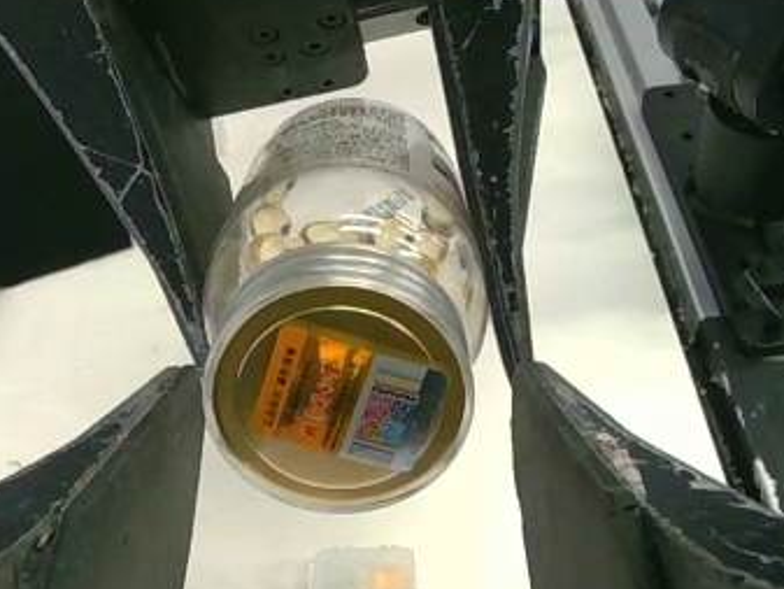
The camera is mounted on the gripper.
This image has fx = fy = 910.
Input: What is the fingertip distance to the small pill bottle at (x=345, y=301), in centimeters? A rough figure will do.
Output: 3 cm
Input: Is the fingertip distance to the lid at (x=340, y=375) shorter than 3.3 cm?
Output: yes
